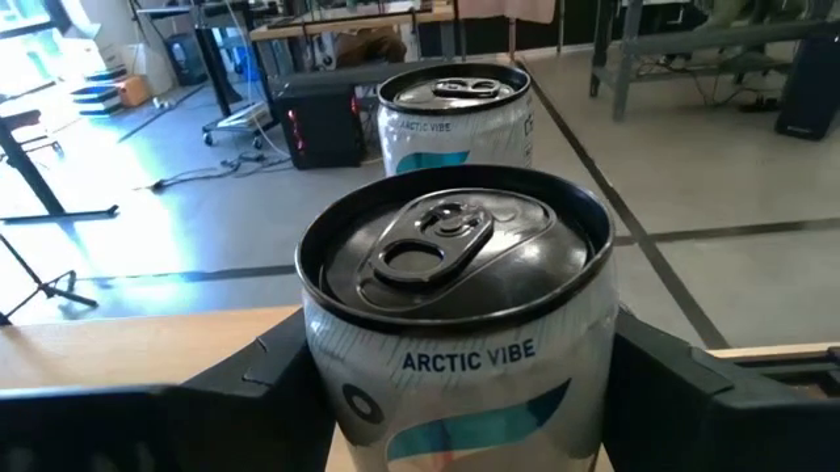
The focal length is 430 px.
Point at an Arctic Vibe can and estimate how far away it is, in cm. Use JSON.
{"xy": [457, 315], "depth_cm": 6.8}
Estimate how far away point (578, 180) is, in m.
2.442
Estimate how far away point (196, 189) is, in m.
2.815
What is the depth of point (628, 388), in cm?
8.2
